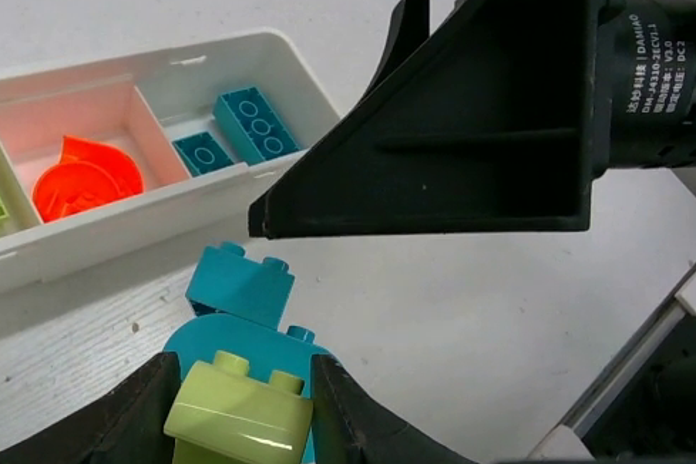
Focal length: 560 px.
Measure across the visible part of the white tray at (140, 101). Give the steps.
Actual span ≈ 10.6 cm
Opposite edges: (56, 67), (88, 265)
Span in pixels = √((88 − 56)² + (265 − 67)²) = 201 px
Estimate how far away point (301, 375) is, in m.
0.173
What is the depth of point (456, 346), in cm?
38.5
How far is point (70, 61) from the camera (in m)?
0.295
